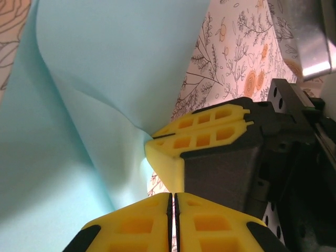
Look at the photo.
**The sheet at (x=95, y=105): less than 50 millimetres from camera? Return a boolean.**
False

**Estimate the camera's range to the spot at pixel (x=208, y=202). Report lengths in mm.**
Around 78 millimetres.

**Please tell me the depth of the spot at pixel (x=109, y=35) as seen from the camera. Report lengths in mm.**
Around 95 millimetres.

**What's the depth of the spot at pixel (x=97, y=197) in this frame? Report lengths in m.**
Around 0.114 metres.

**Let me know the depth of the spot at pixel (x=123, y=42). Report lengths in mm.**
Around 102 millimetres.

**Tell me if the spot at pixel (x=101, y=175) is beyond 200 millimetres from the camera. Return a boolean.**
False

